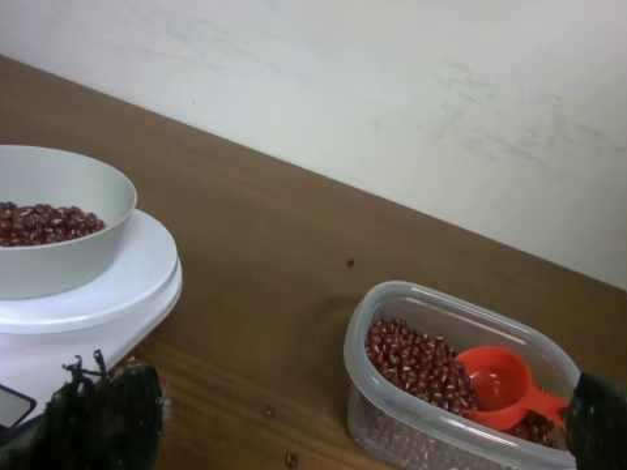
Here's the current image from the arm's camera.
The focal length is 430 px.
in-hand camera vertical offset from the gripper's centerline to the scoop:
down 148 mm
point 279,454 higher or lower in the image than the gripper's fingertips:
lower
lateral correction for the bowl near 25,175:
left
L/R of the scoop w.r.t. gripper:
right
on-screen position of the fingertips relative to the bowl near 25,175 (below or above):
below
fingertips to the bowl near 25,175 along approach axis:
211 mm
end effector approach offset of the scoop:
144 mm
